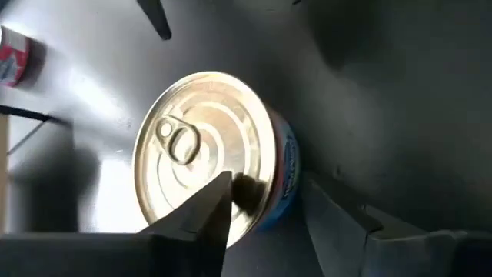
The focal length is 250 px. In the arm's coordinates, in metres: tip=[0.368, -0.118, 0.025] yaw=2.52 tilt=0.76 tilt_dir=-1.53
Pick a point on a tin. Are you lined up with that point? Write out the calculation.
Tin: pixel (211, 155)
Where the gripper would land if it went straight down: (270, 184)
Gap right in the image ≈ -0.020 m
Gap up in the image ≈ 0.013 m
Image right, in the arm's axes = (cos(yaw), sin(yaw)) = (cos(2.52), sin(2.52)) = (-0.813, 0.582)
Image up, in the arm's axes = (-sin(yaw), cos(yaw)) = (-0.582, -0.813)
Move = gap right × image right + gap up × image up = -0.020 × (-0.813, 0.582) + 0.013 × (-0.582, -0.813) = (0.009, -0.022) m
Target = tip + move = (0.368, -0.118) + (0.009, -0.022) = (0.377, -0.140) m
Length of the move = √(0.009² + (-0.022)²) = 0.024 m
Lined up (within 0.02 m)? 0.024 ≥ 0.02, so no
